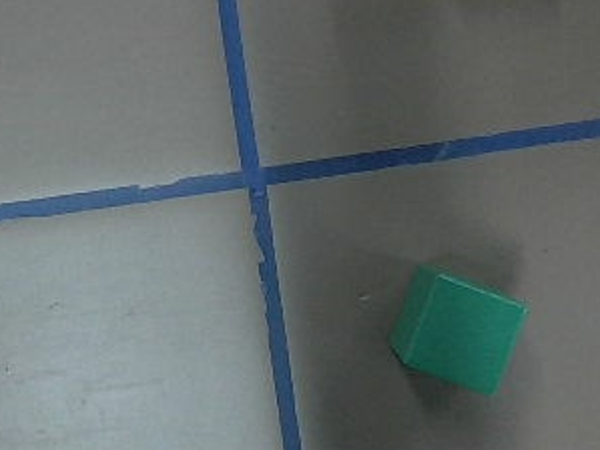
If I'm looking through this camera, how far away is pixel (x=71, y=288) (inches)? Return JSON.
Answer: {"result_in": 20.1}
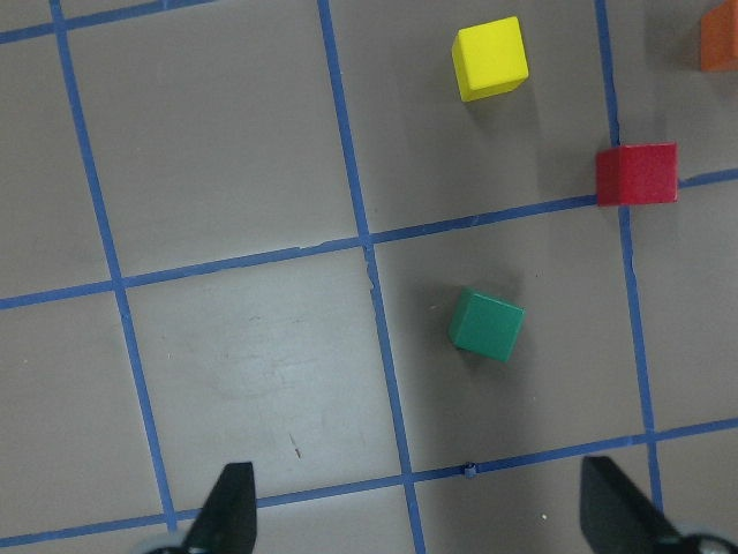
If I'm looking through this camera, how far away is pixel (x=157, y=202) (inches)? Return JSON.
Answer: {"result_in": 19.6}
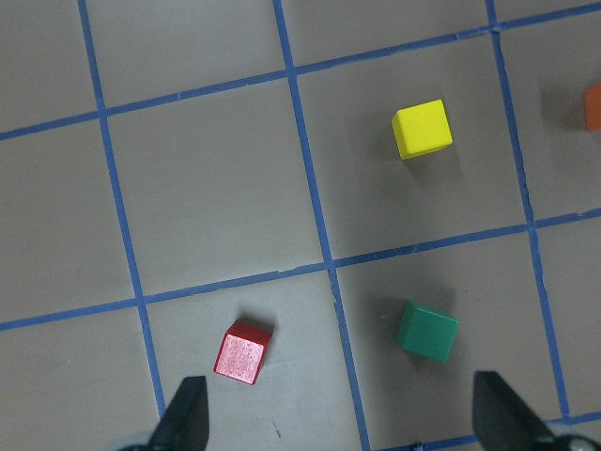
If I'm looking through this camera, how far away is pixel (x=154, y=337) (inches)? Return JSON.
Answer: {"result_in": 21.5}
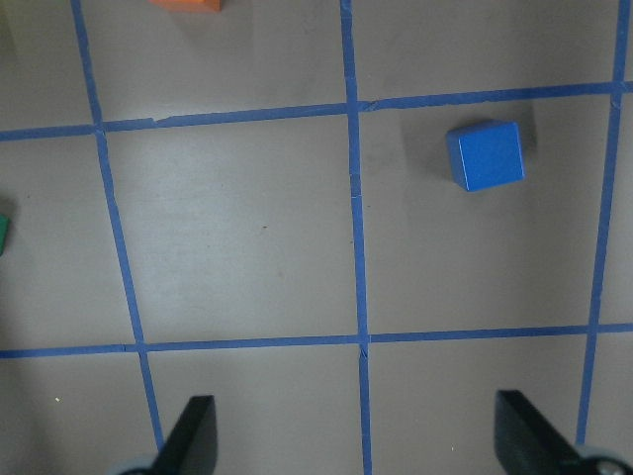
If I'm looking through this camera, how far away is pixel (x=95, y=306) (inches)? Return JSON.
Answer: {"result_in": 19.6}
